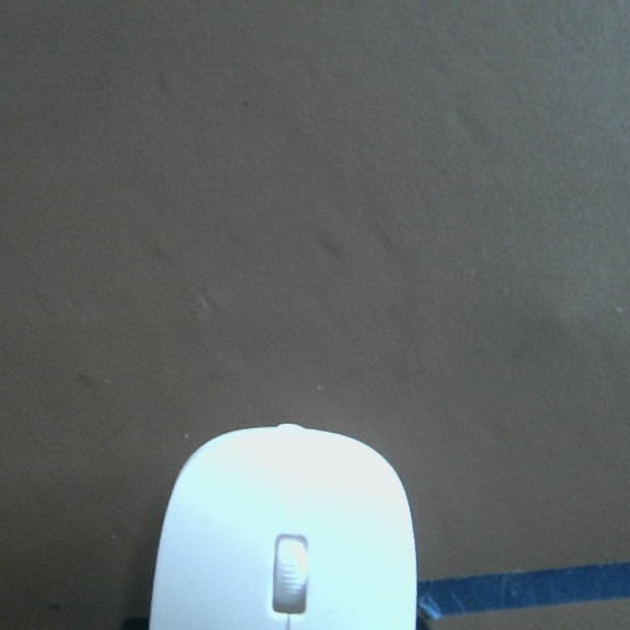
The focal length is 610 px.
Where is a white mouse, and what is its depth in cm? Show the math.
Position in the image: (289, 530)
Edge pixels: (163, 527), (411, 527)
Apparent size = 411 - 163 = 248 px
Actual size ≈ 5.0 cm
Depth = focal length × actual size / apparent size = 610 × 5.0 / 248 = 12.3 cm
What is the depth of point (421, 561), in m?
0.16
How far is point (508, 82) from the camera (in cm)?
14.7
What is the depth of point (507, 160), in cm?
14.9
